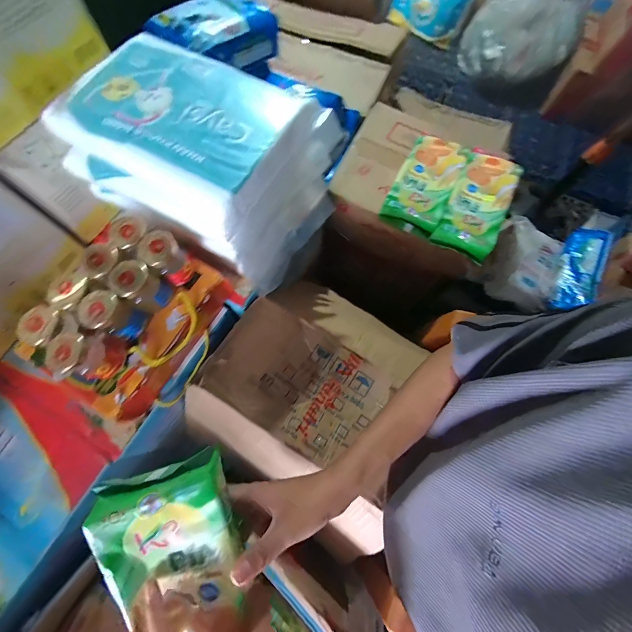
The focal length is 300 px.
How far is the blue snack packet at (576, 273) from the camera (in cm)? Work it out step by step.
Edge pixels: (592, 228), (568, 310)
True span ≈ 18.4 cm
Span in the image = √((592 - 568)² + (310 - 228)²) = 85 px
Distance = focal length × true span / span in the image = 300 × 18.4 / 85 = 64.9 cm
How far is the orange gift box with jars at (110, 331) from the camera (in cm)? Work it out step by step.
Edge pixels: (169, 231), (60, 380)
True span ≈ 26.8 cm
Span in the image = √((169 - 60)² + (380 - 231)²) = 185 px
Distance = focal length × true span / span in the image = 300 × 26.8 / 185 = 43.5 cm
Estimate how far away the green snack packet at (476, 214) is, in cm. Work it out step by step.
Edge pixels: (503, 158), (457, 250)
True span ≈ 20.4 cm
Span in the image = √((503 - 457)² + (250 - 158)²) = 103 px
Distance = focal length × true span / span in the image = 300 × 20.4 / 103 = 59.4 cm
